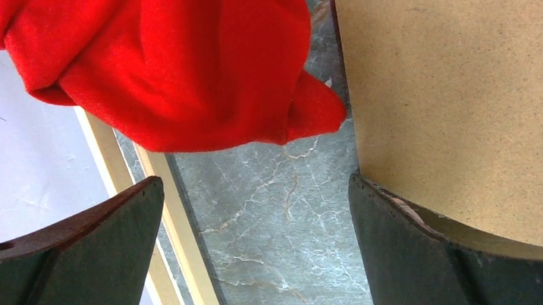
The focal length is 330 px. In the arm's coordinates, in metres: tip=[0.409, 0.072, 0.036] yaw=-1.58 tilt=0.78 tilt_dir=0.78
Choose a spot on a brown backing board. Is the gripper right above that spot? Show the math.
Brown backing board: at (459, 26)
Going straight down, the gripper lands at: (286, 162)
Gap right in the image ≈ 0.066 m
Gap up in the image ≈ 0.067 m
Image right, in the arm's axes = (cos(yaw), sin(yaw)) = (cos(-1.58), sin(-1.58)) = (-0.009, -1.000)
Image up, in the arm's axes = (-sin(yaw), cos(yaw)) = (1.000, -0.009)
Move = gap right · image right + gap up · image up = 0.066 · (-0.009, -1.000) + 0.067 · (1.000, -0.009) = (0.066, -0.067) m
New position = tip + move = (0.409, 0.072) + (0.066, -0.067) = (0.475, 0.005) m
Length of the move = √(0.066² + (-0.067)²) = 0.094 m
Lined up (within 0.02 m)? 0.094 ≥ 0.02, so no
